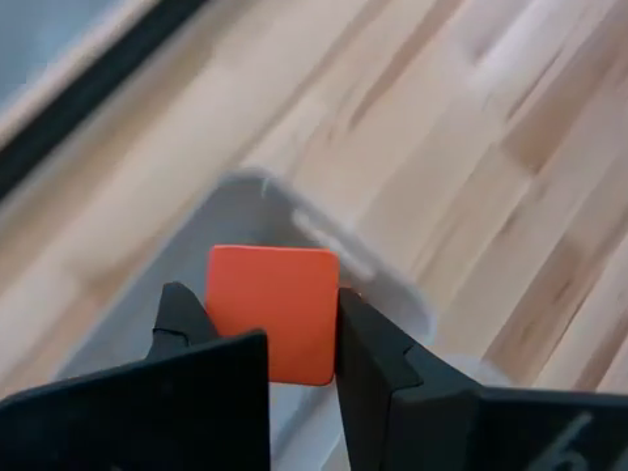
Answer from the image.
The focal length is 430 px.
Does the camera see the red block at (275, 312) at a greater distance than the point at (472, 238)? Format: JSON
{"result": false}
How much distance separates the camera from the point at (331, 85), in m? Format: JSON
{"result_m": 0.321}
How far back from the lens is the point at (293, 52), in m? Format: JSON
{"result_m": 0.318}
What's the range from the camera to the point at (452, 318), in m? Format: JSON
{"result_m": 0.318}
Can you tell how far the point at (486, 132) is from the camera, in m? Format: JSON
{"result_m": 0.347}
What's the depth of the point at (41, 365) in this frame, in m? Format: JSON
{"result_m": 0.248}
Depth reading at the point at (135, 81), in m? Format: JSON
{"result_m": 0.287}
